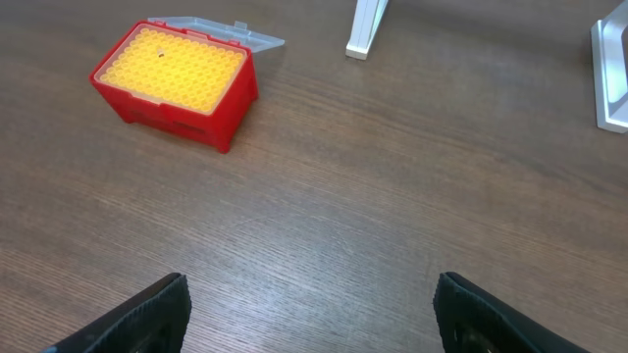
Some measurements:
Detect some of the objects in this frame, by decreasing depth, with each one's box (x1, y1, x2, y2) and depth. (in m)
1. white plastic stand: [345, 0, 388, 60]; 0.369 m
2. white plastic stand: [592, 1, 628, 133]; 0.351 m
3. red pipette tip box: [89, 21, 258, 153]; 0.279 m

